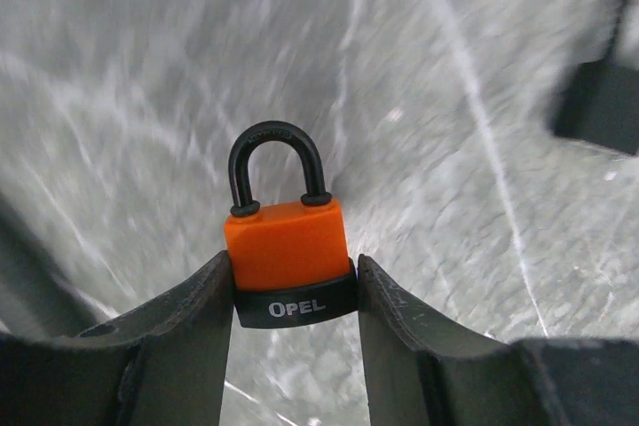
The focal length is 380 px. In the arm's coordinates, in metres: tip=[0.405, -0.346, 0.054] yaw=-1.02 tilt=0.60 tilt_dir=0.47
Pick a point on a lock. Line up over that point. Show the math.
Lock: at (294, 271)
Going straight down, the gripper lands at: (300, 260)
Offset right in the picture: about -0.002 m
Offset up in the picture: about 0.002 m
Picture right, in the arm's axes = (cos(yaw), sin(yaw)) = (cos(-1.02), sin(-1.02)) = (0.523, -0.852)
Picture up, in the arm's axes = (-sin(yaw), cos(yaw)) = (0.852, 0.523)
Move = offset right * picture right + offset up * picture up = -0.002 * (0.523, -0.852) + 0.002 * (0.852, 0.523) = (0.001, 0.003) m
Target = tip + move = (0.405, -0.346) + (0.001, 0.003) = (0.406, -0.343) m
Length of the move = sqrt(0.001^2 + 0.003^2) = 0.003 m
Already lined up (within 0.02 m)? 0.003 < 0.02, so yes
